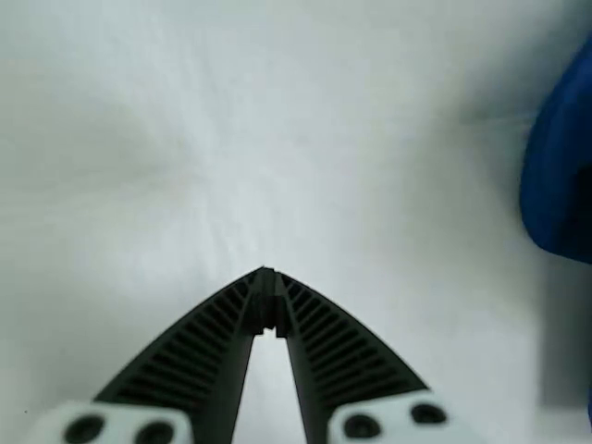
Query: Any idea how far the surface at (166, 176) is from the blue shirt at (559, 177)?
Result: Around 155 millimetres
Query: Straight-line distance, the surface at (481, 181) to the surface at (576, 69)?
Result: Around 50 millimetres
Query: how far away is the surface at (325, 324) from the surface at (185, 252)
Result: Around 91 millimetres
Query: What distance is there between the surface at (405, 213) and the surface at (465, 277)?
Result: Around 40 millimetres
